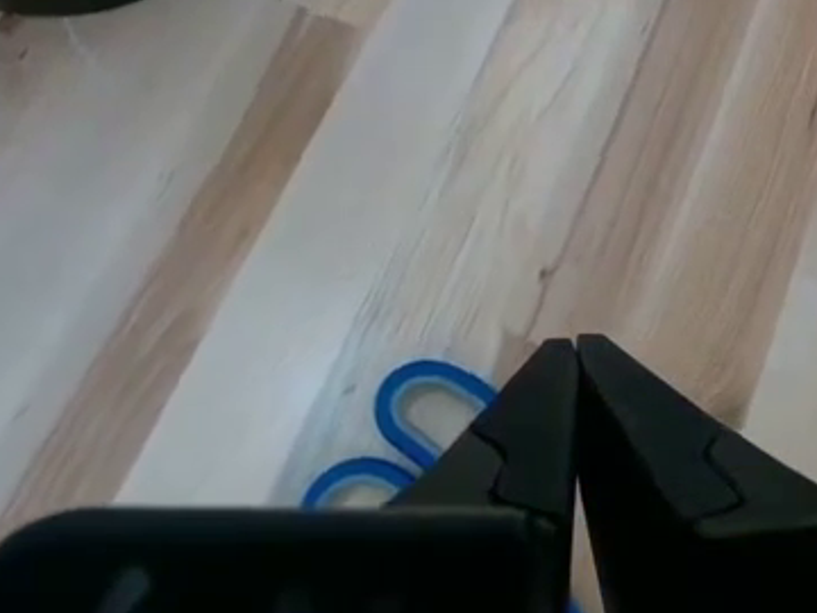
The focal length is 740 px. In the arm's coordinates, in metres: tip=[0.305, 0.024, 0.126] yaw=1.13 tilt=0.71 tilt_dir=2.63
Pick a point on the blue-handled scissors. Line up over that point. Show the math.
Blue-handled scissors: at (423, 414)
Spot straight below the gripper: (520, 451)
Gap right in the image ≈ -0.031 m
Gap up in the image ≈ 0.012 m
Image right, in the arm's axes = (cos(yaw), sin(yaw)) = (cos(1.13), sin(1.13)) = (0.427, 0.904)
Image up, in the arm's axes = (-sin(yaw), cos(yaw)) = (-0.904, 0.427)
Move = gap right × image right + gap up × image up = -0.031 × (0.427, 0.904) + 0.012 × (-0.904, 0.427) = (-0.024, -0.023) m
Goal = tip + move = (0.305, 0.024) + (-0.024, -0.023) = (0.281, 0.001) m
Length of the move = √((-0.024)² + (-0.023)²) = 0.033 m
Already lined up (within 0.02 m)? 0.033 ≥ 0.02, so no
